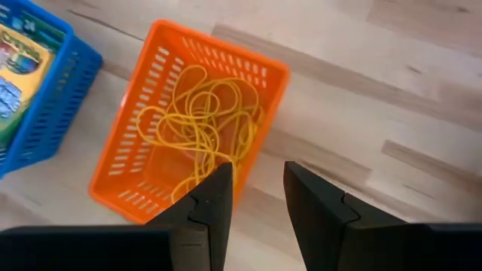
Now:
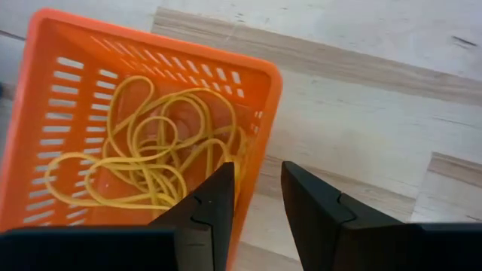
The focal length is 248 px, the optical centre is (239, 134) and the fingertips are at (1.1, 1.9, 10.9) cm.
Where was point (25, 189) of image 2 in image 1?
[126, 123]
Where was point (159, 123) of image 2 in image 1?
[208, 96]
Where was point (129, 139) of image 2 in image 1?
[186, 105]
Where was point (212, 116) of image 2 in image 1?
[243, 97]
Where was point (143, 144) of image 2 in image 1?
[194, 110]
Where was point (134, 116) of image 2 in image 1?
[191, 90]
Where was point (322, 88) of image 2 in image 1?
[317, 88]
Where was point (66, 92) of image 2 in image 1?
[157, 68]
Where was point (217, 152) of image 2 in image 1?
[242, 121]
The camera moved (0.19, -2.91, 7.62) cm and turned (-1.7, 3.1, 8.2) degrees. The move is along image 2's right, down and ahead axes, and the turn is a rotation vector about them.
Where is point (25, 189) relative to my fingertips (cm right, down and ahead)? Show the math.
In image 1: (126, 123)
Lens distortion: small
Corrected for the turn = (126, 123) rotated by (1.7, -3.1, -8.2) degrees = (108, 133)
Disparity in x = 108 - 25 = 83 px
Pixels from centre = 108 - 239 = -131 px
Depth = (focal length × move right - pixels from centre × move ahead) / disparity = (248 × 0.19 - (-131) × 7.62) / 83 = (47.12 - (-998.22)) / 83 = 1045.34 / 83 = 12.6 cm
Right of the camera ≈ -11.0 cm
Down from the camera ≈ 2.9 cm
Offset = (right, down, depth) - fingertips = (-11.0, 2.9, 12.6) - (1.1, 1.9, 10.9) = (-12.1, 1.0, 1.7) cm
Is that point where the fingertips would close? no
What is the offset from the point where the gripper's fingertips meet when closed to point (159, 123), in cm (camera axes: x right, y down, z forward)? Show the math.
In image 1: (208, 96)
Lens distortion: small
Corrected for the turn = (208, 96) rotated by (1.7, -3.1, -8.2) degrees = (188, 94)
Disparity in x = 188 - 159 = 29 px
Pixels from centre = 188 - 239 = -51 px
Depth = (focal length × move right - pixels from centre × move ahead) / disparity = (248 × 0.19 - (-51) × 7.62) / 29 = (47.12 - (-388.62)) / 29 = 435.74 / 29 = 15.0 cm
Right of the camera = (x - centre x) × depth / focal length = (159 - 239) × 15.0 / 248 = -4.8 cm
Down from the camera = (y - centre y) × depth / focal length = (123 - 134) × 15.0 / 248 = -0.7 cm
Offset = (right, down, depth) - fingertips = (-4.8, -0.7, 15.0) - (1.1, 1.9, 10.9) = (-5.9, -2.6, 4.1) cm
Is that point where the fingertips would close? no
